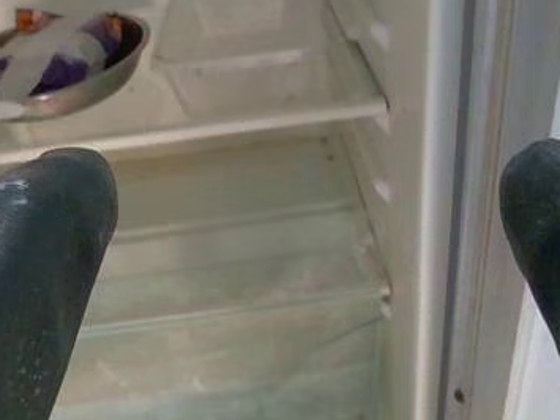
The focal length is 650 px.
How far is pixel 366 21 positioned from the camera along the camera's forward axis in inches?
17.89

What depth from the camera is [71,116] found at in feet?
1.573

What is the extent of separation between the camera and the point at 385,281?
56.6cm

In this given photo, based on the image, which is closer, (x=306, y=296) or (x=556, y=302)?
(x=556, y=302)

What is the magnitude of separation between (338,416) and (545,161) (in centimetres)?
64.9

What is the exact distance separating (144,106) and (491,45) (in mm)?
277

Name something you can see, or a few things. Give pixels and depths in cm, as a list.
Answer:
- round metal bowl [49, 62]: 49.2 cm

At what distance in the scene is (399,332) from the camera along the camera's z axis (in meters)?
0.552

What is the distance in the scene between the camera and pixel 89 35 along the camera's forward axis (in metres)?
0.521

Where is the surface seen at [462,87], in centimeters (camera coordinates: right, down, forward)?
(9.7, -6.5, 33.3)

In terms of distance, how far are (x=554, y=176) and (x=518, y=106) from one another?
23.9 cm

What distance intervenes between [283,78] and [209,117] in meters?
0.061

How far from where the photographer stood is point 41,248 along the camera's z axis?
0.240 feet

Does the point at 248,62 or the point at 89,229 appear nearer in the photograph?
the point at 89,229

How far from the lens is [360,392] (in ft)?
2.220

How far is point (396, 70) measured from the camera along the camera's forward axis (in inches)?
16.09

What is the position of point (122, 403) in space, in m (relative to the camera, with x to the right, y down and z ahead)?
(-0.159, 0.193, 0.659)

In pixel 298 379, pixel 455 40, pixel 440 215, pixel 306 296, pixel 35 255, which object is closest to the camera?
pixel 35 255
